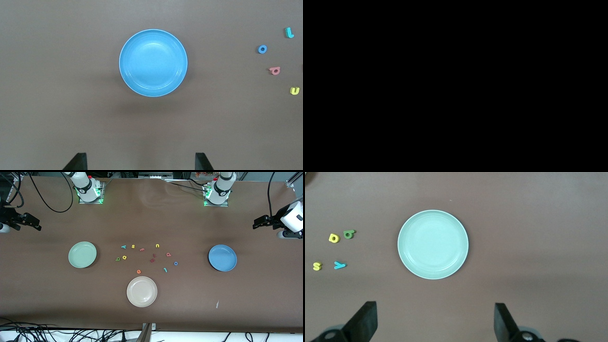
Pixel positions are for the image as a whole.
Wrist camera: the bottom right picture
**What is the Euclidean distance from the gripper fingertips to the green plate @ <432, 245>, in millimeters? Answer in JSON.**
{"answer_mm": 420}

